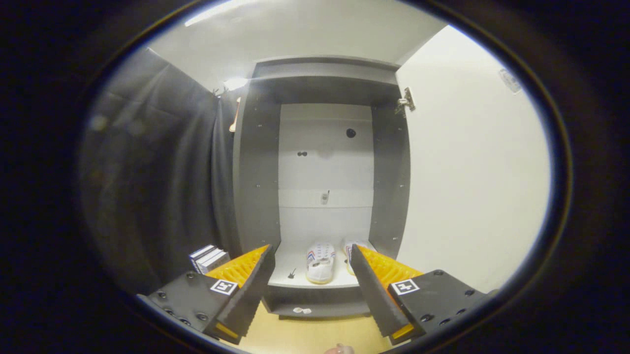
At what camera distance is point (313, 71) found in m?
0.293

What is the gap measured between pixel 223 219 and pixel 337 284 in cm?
82.6

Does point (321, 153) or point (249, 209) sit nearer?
point (249, 209)

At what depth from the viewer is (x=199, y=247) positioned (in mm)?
680

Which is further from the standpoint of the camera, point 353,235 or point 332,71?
point 353,235

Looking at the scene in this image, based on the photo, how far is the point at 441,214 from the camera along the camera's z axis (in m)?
0.208

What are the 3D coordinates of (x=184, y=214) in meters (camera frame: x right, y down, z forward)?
(-0.716, 0.187, 0.620)

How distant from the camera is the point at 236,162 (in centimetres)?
27.4

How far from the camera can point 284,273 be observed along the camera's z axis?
36.3cm

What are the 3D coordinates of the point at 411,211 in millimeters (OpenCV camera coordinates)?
(199, 70, 306)

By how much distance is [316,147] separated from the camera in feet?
1.863

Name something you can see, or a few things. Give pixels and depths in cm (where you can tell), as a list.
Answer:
- open shoe cabinet (321, 187): 57.6 cm
- cabinet door (472, 167)
- bottom shelf (295, 275): 35.7 cm
- wooden floor (305, 334)

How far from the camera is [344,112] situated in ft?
1.813

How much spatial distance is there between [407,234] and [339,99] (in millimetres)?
508

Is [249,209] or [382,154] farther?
[382,154]

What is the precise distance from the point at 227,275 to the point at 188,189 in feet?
2.897

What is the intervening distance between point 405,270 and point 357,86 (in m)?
0.452

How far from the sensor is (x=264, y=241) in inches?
15.58
